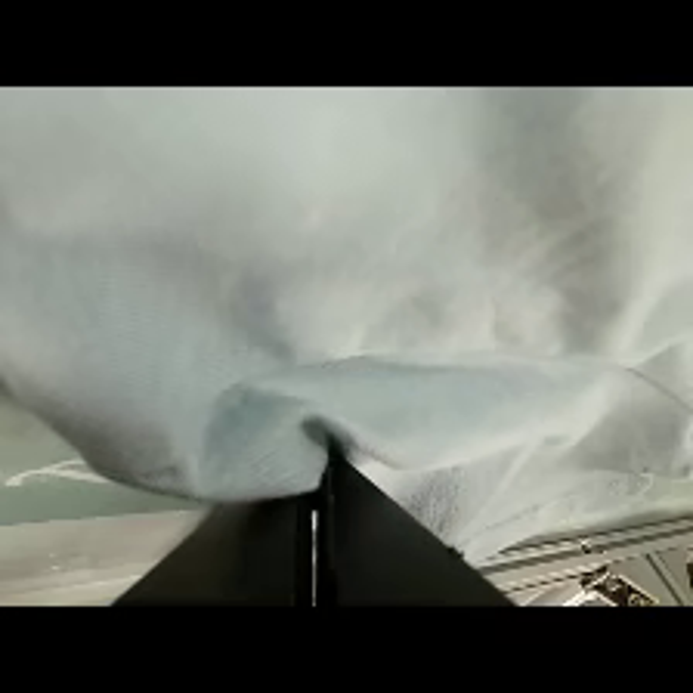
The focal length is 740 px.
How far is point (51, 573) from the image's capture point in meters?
0.182
